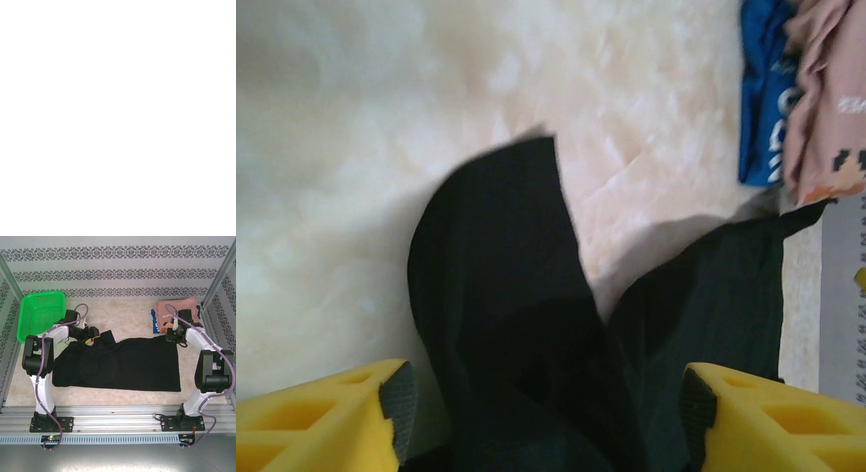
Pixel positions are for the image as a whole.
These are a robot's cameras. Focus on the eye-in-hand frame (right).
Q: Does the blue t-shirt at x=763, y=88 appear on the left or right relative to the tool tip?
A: Should be right.
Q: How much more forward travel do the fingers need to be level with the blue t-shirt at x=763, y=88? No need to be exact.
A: 32 cm along the approach axis.
